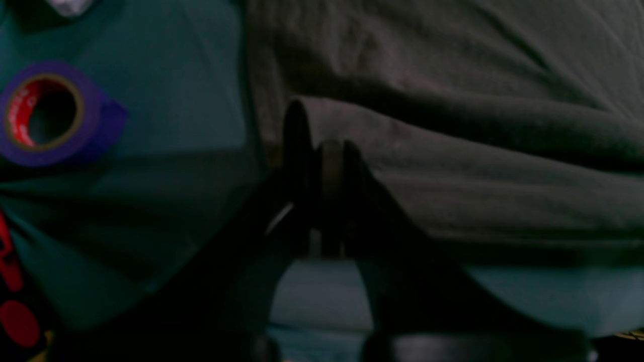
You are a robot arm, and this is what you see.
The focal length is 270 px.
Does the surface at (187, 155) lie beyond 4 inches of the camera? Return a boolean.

true

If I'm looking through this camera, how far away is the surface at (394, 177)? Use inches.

6.0 inches

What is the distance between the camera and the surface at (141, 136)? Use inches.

5.6 inches

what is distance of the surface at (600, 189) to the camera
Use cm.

16.4 centimeters

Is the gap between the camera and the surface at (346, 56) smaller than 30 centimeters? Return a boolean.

true

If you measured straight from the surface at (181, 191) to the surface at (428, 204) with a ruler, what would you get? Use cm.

13.4 centimeters

